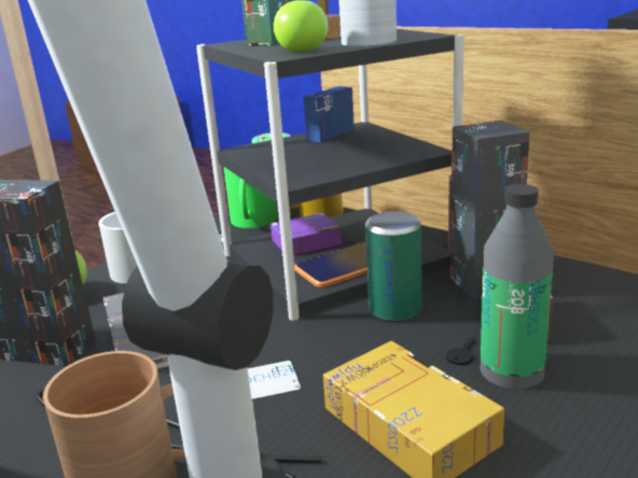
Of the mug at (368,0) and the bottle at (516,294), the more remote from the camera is the mug.
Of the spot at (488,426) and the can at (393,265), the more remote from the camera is the can at (393,265).
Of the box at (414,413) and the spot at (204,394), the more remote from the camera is the box at (414,413).
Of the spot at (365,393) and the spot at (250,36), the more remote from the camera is the spot at (250,36).
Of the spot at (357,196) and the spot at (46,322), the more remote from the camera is the spot at (357,196).
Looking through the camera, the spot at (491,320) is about 26 inches away.
